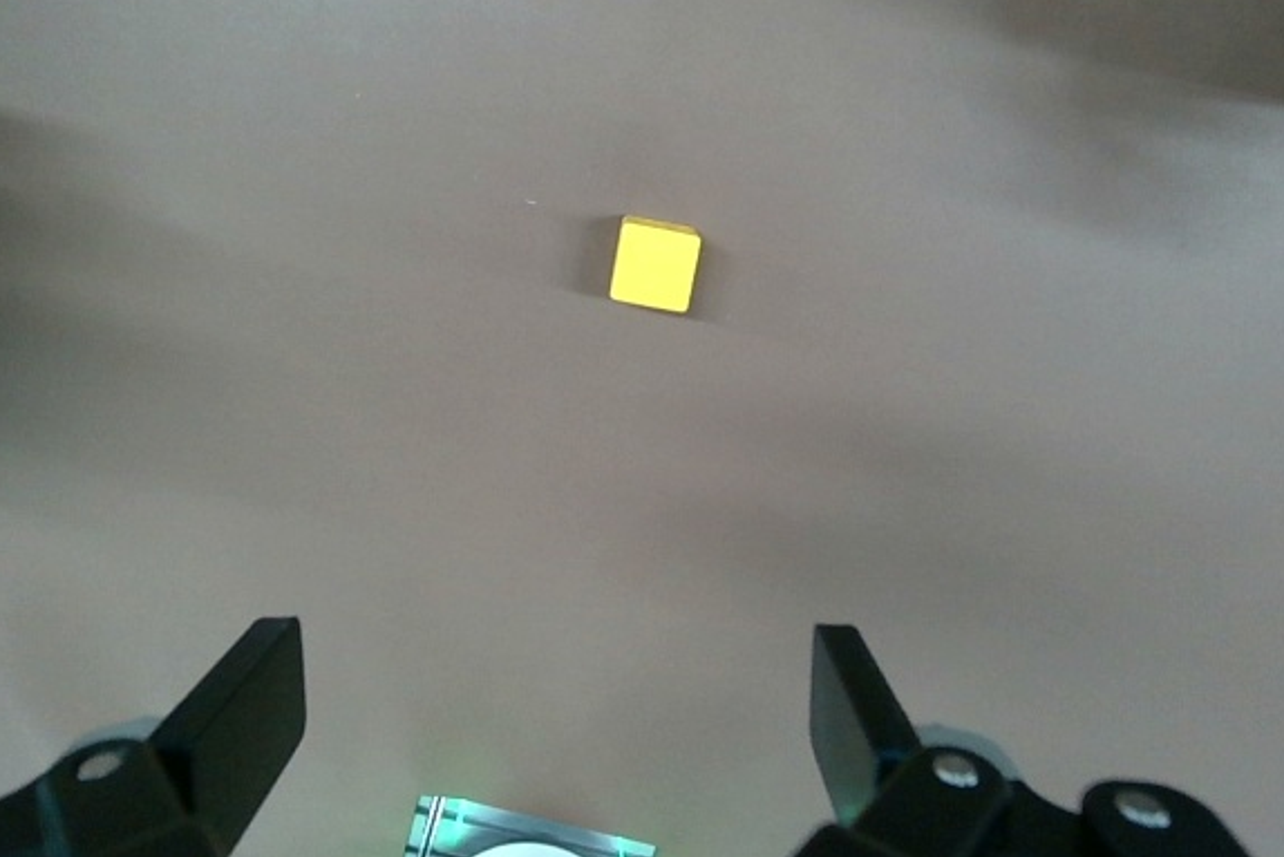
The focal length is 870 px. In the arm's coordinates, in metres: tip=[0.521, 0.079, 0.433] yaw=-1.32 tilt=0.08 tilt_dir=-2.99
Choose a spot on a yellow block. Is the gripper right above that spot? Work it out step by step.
Yellow block: at (654, 271)
Where the gripper would land: (605, 291)
Error right in the image: about 0.031 m
Error up in the image: about 0.020 m
Image right, in the arm's axes = (cos(yaw), sin(yaw)) = (cos(-1.32), sin(-1.32)) = (0.248, -0.969)
Image up, in the arm's axes = (-sin(yaw), cos(yaw)) = (0.969, 0.248)
Move = error right * image right + error up * image up = 0.031 * (0.248, -0.969) + 0.020 * (0.969, 0.248) = (0.027, -0.025) m
New position = tip + move = (0.521, 0.079) + (0.027, -0.025) = (0.548, 0.054) m
Length of the move = sqrt(0.027^2 + (-0.025)^2) = 0.037 m
Lined up (within 0.02 m)? 0.037 >= 0.02, so no
